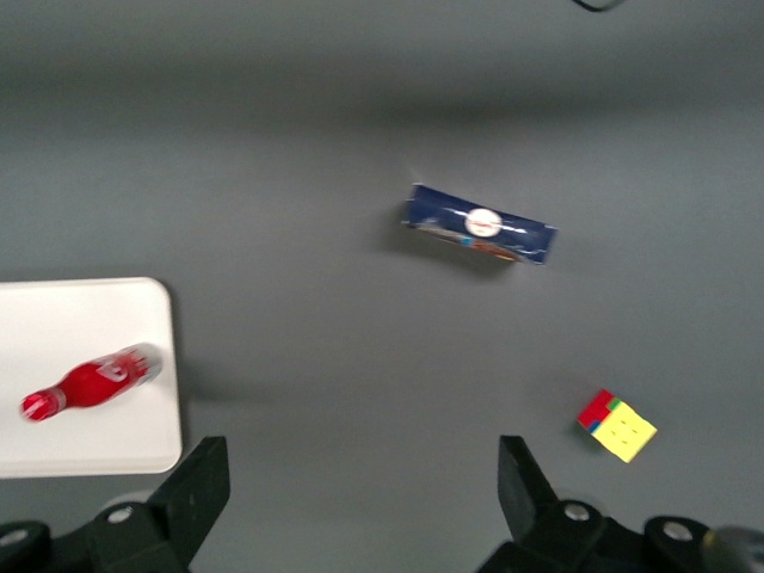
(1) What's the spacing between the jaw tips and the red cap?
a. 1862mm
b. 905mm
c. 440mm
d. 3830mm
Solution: c.
